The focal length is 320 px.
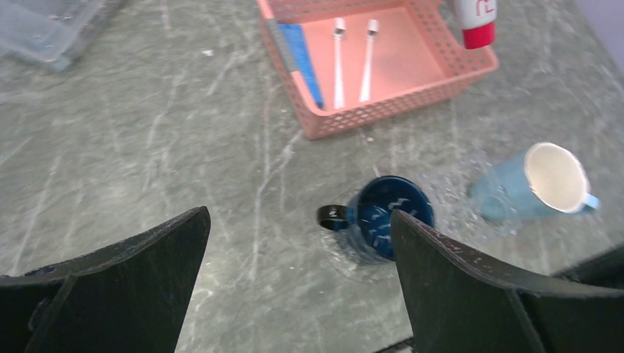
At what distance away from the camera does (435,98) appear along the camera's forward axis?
1.568ft

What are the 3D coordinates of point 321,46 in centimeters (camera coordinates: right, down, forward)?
(1.5, -20.3, 48.7)

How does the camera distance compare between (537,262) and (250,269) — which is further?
(537,262)

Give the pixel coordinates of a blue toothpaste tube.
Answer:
(303, 62)

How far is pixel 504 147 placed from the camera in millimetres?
502

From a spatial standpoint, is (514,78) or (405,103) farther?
(514,78)

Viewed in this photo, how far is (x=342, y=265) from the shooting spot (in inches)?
15.20

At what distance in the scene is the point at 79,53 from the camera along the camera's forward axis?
1.312ft

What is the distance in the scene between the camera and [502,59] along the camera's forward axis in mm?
570

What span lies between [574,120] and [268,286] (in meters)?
0.594

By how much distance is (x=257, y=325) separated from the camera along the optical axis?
0.345m

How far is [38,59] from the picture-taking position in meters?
0.360

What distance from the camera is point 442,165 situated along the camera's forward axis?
0.465m

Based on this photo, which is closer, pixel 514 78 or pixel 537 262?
pixel 537 262

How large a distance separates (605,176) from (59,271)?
715 mm

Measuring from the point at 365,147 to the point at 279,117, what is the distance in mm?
127

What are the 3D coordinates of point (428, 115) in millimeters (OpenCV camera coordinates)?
(182, -98, 492)

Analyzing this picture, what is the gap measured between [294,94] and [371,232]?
8.06 inches
